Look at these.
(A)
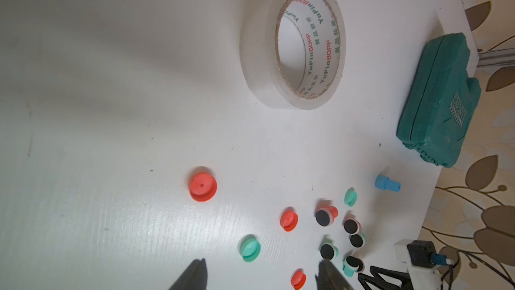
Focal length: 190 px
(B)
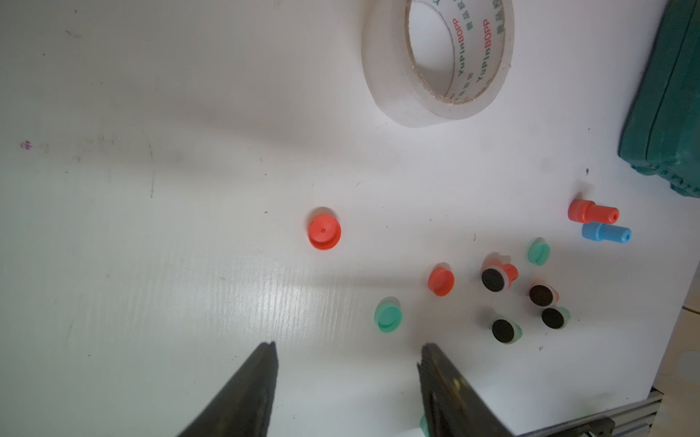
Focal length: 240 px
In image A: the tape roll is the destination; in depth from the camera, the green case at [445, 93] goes closer
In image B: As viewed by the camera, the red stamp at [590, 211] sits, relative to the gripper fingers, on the right.
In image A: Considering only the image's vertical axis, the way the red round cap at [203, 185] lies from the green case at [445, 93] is down.
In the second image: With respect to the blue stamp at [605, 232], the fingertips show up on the left side of the frame.
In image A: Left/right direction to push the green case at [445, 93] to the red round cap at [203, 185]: left.
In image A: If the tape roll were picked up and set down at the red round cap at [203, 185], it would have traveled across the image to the left.
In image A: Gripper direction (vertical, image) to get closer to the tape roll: up.
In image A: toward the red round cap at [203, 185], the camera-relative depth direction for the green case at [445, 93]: closer
